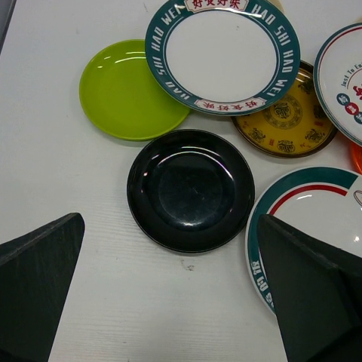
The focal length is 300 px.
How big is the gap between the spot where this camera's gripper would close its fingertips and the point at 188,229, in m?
0.20

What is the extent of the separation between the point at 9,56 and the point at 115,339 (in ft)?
1.30

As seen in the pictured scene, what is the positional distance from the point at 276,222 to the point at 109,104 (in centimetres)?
31.8

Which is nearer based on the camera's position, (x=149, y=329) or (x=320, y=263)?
(x=320, y=263)

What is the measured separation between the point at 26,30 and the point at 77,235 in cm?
41.3

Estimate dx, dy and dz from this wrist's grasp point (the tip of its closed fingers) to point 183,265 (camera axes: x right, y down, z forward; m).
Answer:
(0.008, 0.077, 0.188)

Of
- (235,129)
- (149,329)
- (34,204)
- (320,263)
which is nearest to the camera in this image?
(320,263)

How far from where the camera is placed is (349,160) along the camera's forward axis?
0.38 metres

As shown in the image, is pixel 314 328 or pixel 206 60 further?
pixel 206 60

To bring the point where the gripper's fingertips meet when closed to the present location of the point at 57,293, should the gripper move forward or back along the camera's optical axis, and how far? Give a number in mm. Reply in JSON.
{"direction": "back", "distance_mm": 30}

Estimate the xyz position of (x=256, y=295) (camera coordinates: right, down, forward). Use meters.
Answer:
(0.085, 0.130, 0.329)

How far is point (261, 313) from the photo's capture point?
12.75 inches

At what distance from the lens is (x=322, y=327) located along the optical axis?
80 mm

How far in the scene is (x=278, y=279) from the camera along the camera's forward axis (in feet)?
0.39

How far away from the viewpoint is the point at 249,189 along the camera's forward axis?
0.35 metres

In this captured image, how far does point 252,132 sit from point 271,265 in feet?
0.92

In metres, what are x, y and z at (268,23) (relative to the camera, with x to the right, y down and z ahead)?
(0.119, -0.214, 0.399)

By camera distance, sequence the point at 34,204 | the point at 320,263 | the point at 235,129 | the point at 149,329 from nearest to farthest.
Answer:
the point at 320,263 < the point at 149,329 < the point at 34,204 < the point at 235,129

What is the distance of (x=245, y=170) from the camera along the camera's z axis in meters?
0.36

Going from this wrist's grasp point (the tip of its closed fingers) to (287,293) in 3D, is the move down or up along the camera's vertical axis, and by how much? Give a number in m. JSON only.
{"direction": "down", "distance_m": 0.022}

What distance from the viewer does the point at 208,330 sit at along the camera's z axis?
1.043ft

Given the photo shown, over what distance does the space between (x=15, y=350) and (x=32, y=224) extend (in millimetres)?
287

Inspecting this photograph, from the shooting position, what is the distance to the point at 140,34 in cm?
42.9

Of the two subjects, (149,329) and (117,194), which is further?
(117,194)

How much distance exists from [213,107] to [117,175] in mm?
143

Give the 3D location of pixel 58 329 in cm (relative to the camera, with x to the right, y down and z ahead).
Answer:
(-13.3, 16.1, 31.5)

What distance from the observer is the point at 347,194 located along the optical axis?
0.36m
